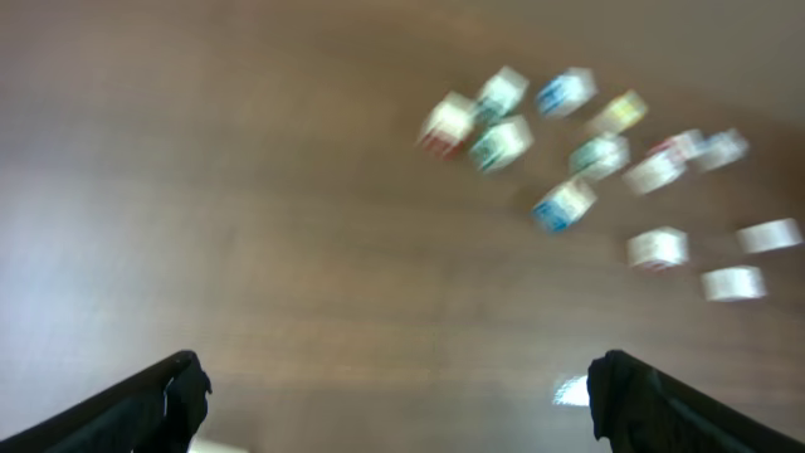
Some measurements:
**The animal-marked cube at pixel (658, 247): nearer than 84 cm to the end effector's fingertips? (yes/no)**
Yes

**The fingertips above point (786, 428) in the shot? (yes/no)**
Yes

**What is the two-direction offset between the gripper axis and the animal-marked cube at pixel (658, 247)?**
Right 24.5 cm; down 11.5 cm

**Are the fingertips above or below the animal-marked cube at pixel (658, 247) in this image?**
Below

